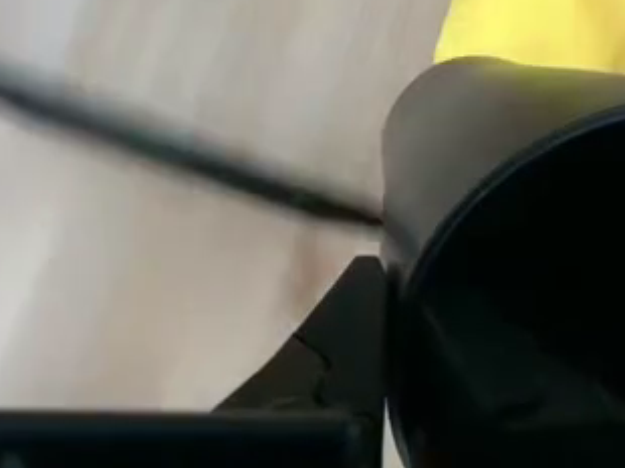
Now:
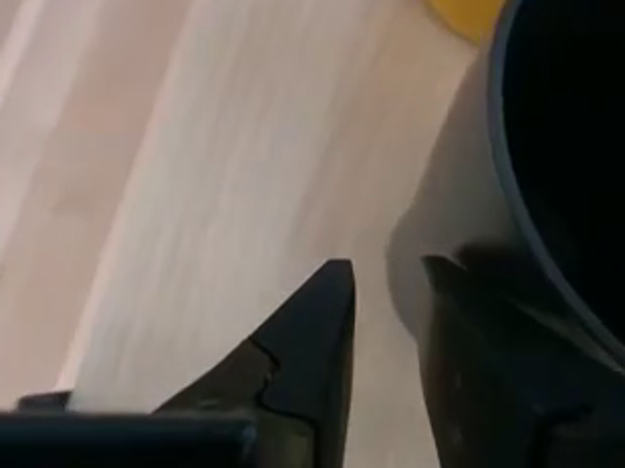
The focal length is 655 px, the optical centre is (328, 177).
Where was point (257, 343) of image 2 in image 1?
on the gripper
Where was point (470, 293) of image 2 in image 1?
on the gripper
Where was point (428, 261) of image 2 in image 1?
on the gripper
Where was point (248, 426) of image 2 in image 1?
on the gripper
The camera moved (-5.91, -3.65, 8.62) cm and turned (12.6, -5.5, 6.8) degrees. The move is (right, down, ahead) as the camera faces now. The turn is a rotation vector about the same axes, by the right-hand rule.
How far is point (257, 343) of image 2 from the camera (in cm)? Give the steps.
Match in image 1: it moves with the camera, so can't triangulate
Estimated depth ~ 7.2 cm
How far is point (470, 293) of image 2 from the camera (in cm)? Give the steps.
Match in image 1: it moves with the camera, so can't triangulate
Estimated depth ~ 8.5 cm
